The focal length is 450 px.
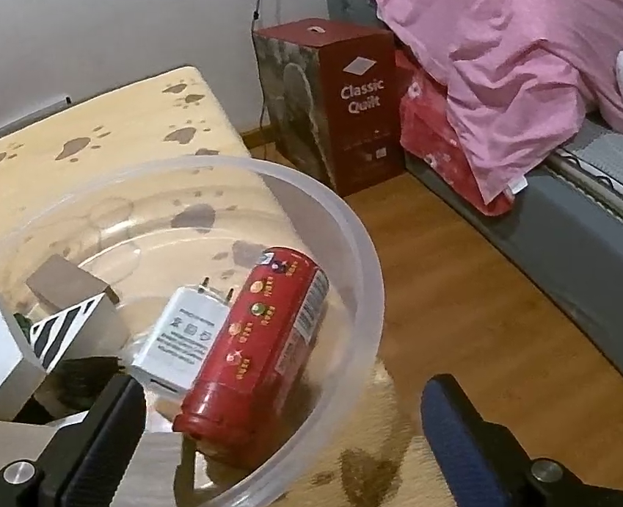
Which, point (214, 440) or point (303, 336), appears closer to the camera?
point (214, 440)

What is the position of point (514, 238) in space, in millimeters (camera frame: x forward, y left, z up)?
(1099, -530, 40)

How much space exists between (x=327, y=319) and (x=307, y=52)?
4.047 ft

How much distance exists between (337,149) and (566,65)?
0.767 m

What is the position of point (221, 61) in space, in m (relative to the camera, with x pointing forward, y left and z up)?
(1.644, 0.346, 0.755)

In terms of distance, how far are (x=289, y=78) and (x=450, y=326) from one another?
0.946m

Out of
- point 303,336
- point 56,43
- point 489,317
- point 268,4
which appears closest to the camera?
point 303,336

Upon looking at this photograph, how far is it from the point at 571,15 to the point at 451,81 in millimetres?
387

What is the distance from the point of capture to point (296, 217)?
0.240 m

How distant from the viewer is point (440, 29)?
3.684 feet

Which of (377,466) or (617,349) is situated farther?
(617,349)

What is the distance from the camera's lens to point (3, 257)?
22.5cm

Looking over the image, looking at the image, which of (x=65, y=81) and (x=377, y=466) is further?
(x=65, y=81)

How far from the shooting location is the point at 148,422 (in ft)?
0.562

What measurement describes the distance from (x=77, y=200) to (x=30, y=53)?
62.41 inches

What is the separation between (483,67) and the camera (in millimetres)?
994

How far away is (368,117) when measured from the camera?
54.93 inches

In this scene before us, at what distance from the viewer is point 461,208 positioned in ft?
4.284

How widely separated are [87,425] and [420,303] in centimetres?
107.3

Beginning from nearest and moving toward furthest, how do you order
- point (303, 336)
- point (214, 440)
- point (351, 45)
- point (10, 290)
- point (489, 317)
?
point (214, 440) → point (303, 336) → point (10, 290) → point (489, 317) → point (351, 45)

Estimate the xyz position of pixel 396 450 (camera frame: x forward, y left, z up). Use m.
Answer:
(0.153, -0.032, -0.071)

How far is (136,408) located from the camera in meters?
0.102

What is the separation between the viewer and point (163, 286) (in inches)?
9.08
